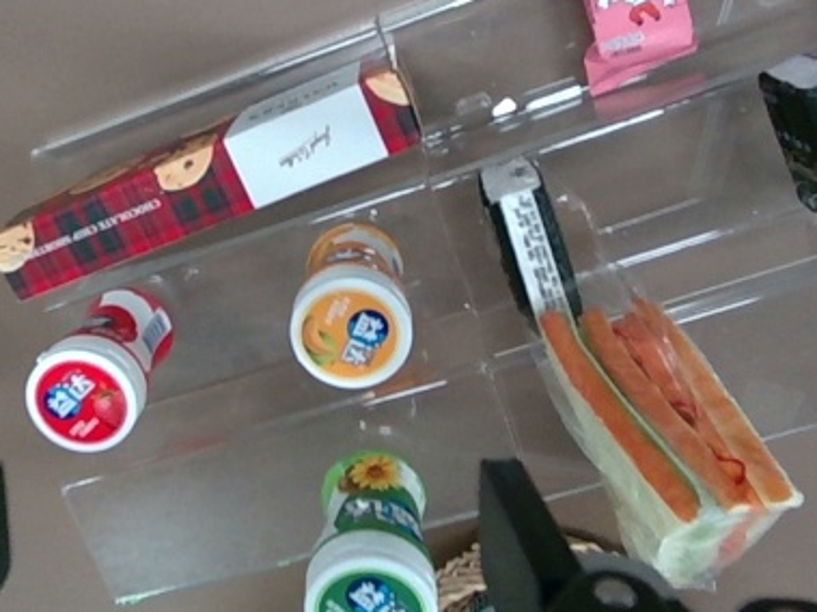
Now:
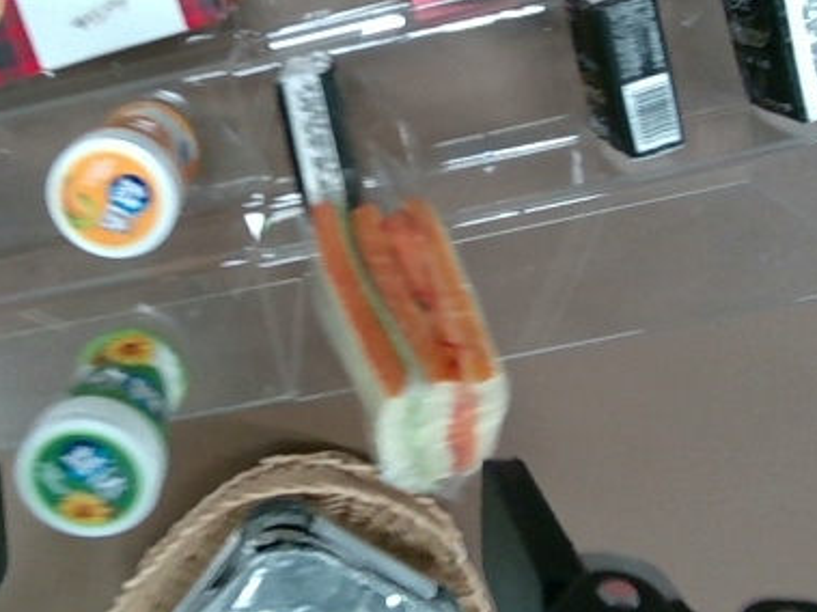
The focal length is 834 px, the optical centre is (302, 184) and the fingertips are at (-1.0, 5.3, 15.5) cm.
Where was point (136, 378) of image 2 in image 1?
[395, 504]
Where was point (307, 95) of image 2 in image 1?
[523, 211]
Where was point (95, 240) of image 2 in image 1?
[337, 373]
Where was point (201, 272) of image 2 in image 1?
[433, 388]
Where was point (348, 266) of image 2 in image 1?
[598, 380]
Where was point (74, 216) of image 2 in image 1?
[315, 353]
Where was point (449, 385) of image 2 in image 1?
[745, 508]
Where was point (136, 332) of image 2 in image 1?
[375, 452]
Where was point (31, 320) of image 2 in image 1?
[272, 447]
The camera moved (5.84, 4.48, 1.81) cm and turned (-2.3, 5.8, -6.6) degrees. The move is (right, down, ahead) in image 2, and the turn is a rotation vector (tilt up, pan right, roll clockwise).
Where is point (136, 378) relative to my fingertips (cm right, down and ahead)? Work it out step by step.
In image 1: (395, 504)
Lens distortion: small
With the camera's turn undone = (395, 504) rotated by (2.3, -5.8, 6.6) degrees = (275, 469)
Parallax in x = 275 − 136 = 139 px
Pixels from centre = 275 − 302 = -27 px
Depth = (focal length × move right − pixels from centre × move ahead) ÷ parallax = (834 × 5.84 − (-27) × 1.81) ÷ 139 = (4870.56 − (-48.87)) ÷ 139 = 4919.43 ÷ 139 = 35.4 cm
Right of the camera = (x − centre x) × depth ÷ focal length = (136 − 302) × 35.4 ÷ 834 = -7.0 cm
Down from the camera = (y − centre y) × depth ÷ focal length = (378 − 184) × 35.4 ÷ 834 = 8.2 cm
Offset = (right, down, depth) − fingertips = (-7.0, 8.2, 35.4) − (-1.0, 5.3, 15.5) = (-6.0, 2.9, 19.9) cm
If I closed now, would that point be between the fingertips? no
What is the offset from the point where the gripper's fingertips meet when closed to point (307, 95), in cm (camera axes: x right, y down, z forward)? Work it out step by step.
In image 1: (523, 211)
Lens distortion: small
With the camera's turn undone = (523, 211) rotated by (2.3, -5.8, 6.6) degrees = (432, 197)
Parallax in x = 432 − 307 = 125 px
Pixels from centre = 432 − 302 = 130 px
Depth = (focal length × move right − pixels from centre × move ahead) ÷ parallax = (834 × 5.84 − 130 × 1.81) ÷ 125 = (4870.56 − 235.3) ÷ 125 = 4635.26 ÷ 125 = 37.1 cm
Right of the camera = (x − centre x) × depth ÷ focal length = (307 − 302) × 37.1 ÷ 834 = 0.2 cm
Down from the camera = (y − centre y) × depth ÷ focal length = (95 − 184) × 37.1 ÷ 834 = -4.0 cm
Offset = (right, down, depth) − fingertips = (0.2, -4.0, 37.1) − (-1.0, 5.3, 15.5) = (1.2, -9.3, 21.6) cm
If I closed now, would that point be between the fingertips? no
